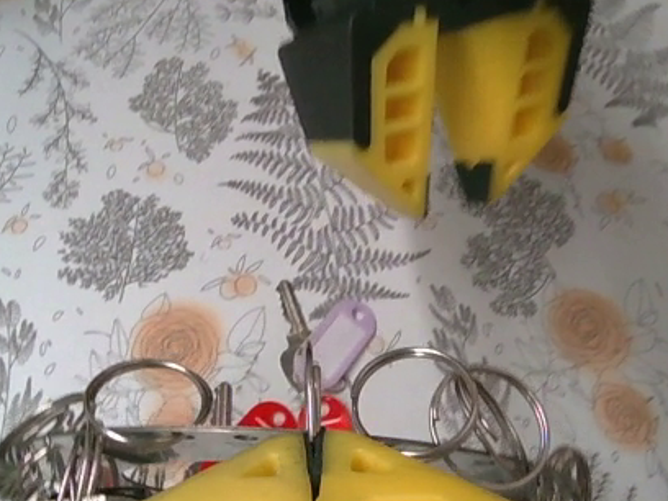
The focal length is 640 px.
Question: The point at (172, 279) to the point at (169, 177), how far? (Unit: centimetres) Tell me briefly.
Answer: Estimated: 5.8 centimetres.

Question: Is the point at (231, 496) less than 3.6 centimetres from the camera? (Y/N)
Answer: N.

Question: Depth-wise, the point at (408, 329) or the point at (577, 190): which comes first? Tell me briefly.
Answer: That would be the point at (408, 329).

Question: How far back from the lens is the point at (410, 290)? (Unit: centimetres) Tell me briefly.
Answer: Looks like 31.3 centimetres.

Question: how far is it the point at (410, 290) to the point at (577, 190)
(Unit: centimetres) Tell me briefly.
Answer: Around 11.7 centimetres.

